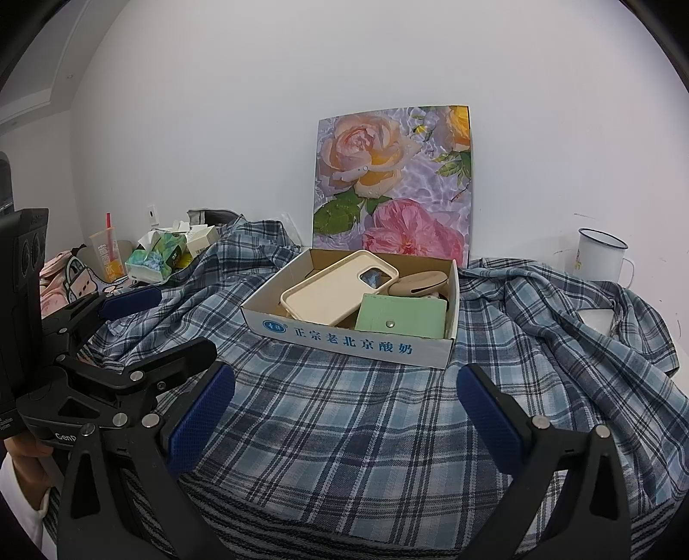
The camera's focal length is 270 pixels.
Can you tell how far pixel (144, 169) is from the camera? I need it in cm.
79.5 cm or so.

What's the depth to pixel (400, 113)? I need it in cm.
It's about 39.2 cm away.

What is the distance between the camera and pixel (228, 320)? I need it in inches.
I'd estimate 13.9 in.

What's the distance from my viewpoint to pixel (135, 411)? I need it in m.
The depth is 0.069 m.

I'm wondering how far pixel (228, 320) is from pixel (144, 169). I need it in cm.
About 97.1 cm, straight-line.

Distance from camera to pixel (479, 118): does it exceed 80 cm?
no

